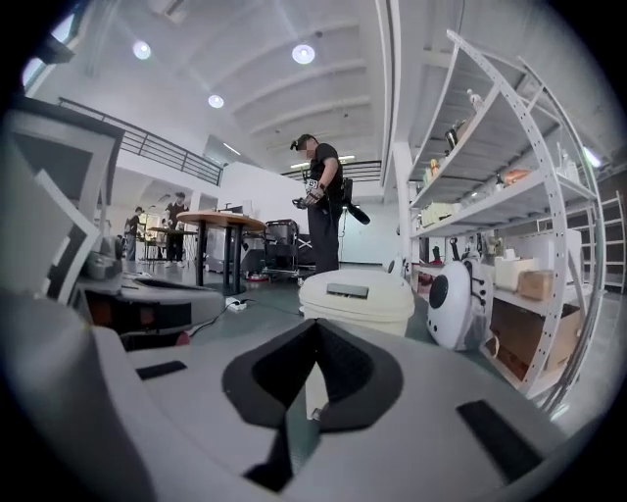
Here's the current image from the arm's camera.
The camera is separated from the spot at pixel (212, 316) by 10.9 centimeters.
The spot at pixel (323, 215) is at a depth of 118.2 centimeters.
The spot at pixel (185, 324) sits 8.6 centimeters from the camera.
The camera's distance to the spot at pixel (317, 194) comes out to 100.4 centimeters.
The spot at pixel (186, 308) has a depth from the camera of 8.9 centimeters.
